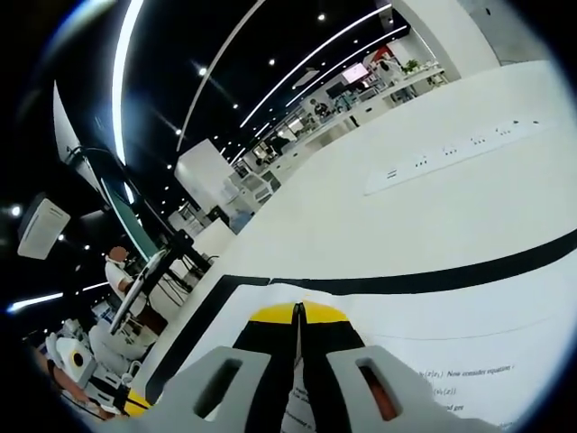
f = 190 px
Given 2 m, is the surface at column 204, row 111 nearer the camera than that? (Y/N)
N
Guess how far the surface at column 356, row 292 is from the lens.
0.12 m
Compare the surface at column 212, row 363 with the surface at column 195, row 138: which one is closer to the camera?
the surface at column 212, row 363
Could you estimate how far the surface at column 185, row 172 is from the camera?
3.93 m
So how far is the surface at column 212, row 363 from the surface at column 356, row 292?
0.10 m
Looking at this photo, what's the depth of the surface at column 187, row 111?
2.96 m
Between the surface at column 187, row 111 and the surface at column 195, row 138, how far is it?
1.14 m
